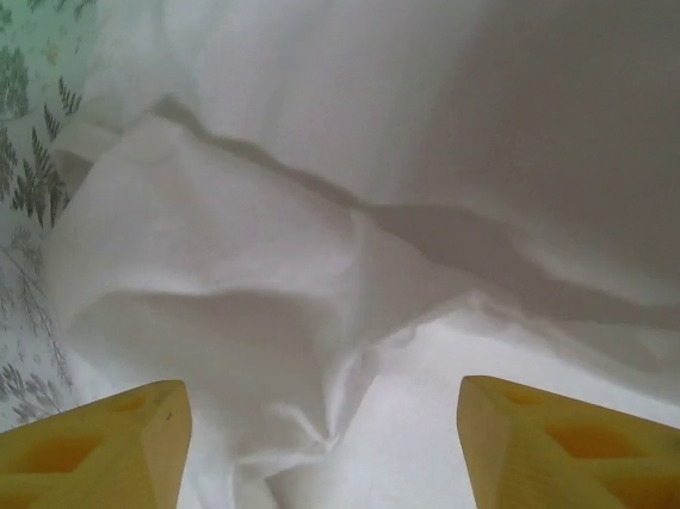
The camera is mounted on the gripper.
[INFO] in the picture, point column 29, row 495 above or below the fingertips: below
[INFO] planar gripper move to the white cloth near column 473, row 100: 48 mm to the right, 45 mm up
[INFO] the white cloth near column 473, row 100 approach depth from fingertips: 78 mm
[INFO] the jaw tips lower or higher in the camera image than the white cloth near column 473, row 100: lower
